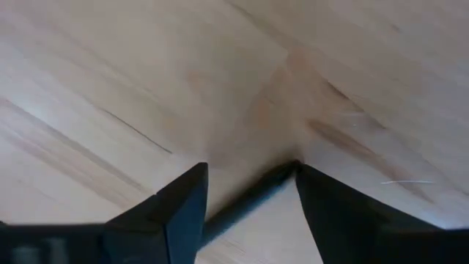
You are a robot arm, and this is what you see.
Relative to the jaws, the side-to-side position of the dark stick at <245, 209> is 0.4 cm left.
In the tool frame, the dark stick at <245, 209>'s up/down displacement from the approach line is 2.3 cm down.
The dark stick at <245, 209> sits 11.9 cm from the camera.
